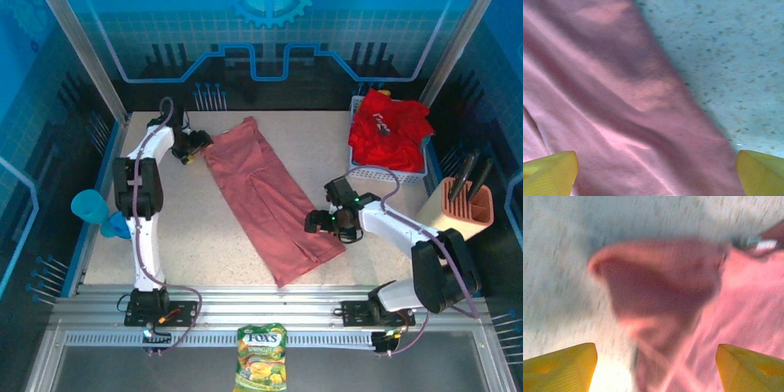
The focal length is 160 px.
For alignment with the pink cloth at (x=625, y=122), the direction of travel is left.
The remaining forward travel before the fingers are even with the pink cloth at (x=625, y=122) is 4.0 cm.
